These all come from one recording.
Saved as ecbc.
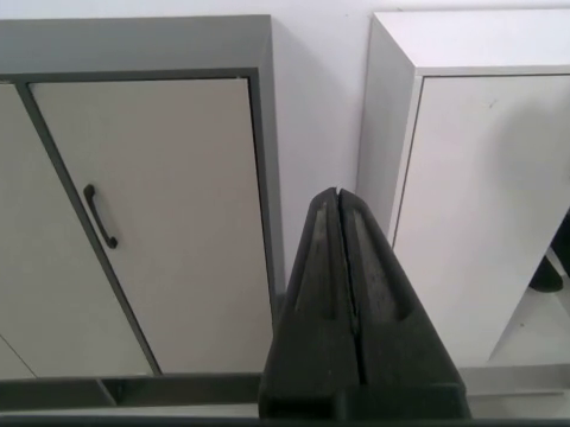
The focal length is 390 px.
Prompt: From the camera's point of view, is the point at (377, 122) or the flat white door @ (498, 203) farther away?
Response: the point at (377, 122)

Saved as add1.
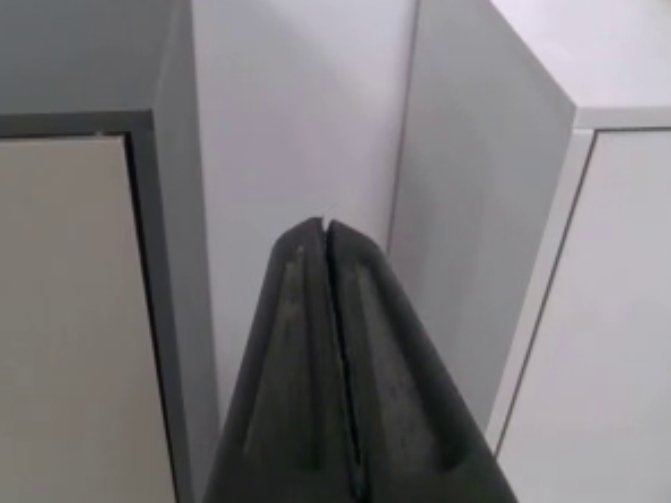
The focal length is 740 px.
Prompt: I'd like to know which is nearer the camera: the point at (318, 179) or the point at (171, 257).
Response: the point at (171, 257)

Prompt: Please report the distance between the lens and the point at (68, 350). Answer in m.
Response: 0.339 m

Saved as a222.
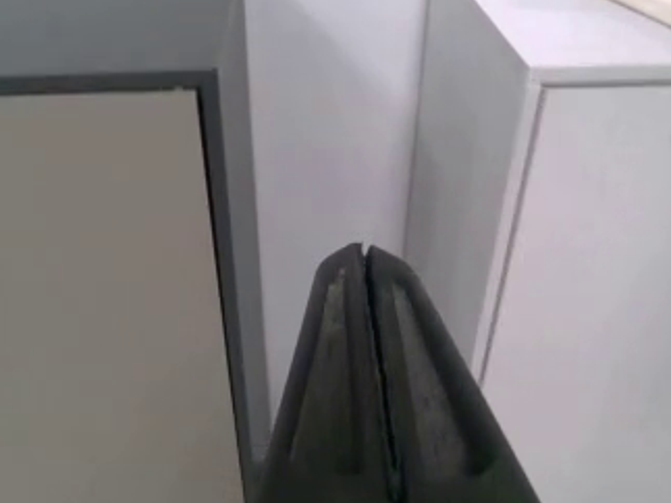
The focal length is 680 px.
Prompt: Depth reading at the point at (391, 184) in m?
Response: 0.702 m

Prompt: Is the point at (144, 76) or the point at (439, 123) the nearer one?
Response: the point at (144, 76)

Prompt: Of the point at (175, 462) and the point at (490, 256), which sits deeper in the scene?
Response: the point at (175, 462)

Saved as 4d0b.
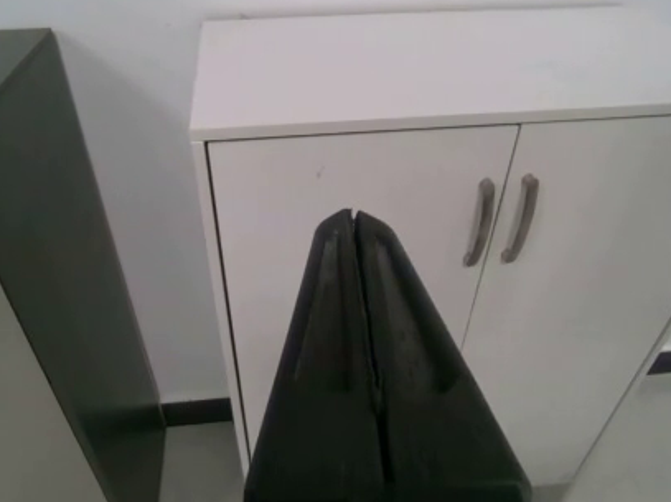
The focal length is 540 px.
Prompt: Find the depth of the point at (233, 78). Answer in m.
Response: 0.446 m

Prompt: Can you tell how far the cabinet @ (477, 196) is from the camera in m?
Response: 0.450 m

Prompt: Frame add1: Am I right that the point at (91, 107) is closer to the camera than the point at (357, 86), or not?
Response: yes

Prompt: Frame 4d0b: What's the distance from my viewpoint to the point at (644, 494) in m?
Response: 0.946 m

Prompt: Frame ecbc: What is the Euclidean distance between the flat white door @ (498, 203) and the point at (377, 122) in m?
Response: 0.204 m

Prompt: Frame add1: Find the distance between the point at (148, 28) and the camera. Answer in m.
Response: 0.342 m

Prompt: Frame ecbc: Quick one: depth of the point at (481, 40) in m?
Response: 0.458 m

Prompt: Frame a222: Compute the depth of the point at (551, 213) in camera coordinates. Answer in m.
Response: 0.412 m

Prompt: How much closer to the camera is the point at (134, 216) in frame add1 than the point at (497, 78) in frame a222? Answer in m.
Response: 0.121 m

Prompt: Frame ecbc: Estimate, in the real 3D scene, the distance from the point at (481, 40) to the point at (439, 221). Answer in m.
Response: 0.226 m

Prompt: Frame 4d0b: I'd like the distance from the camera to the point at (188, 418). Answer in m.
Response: 0.990 m

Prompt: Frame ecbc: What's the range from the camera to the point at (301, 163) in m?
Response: 0.770 m

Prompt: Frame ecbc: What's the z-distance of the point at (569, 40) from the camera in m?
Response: 0.455 m

